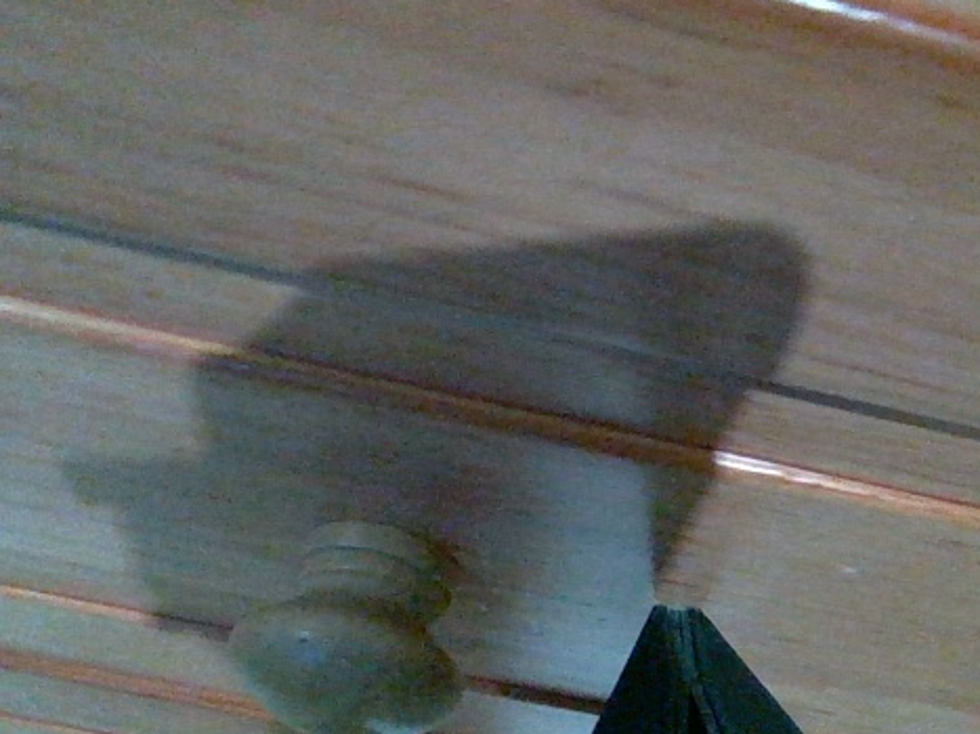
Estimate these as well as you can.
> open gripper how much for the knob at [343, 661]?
approximately 2.3 cm
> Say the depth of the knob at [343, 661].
approximately 8.2 cm
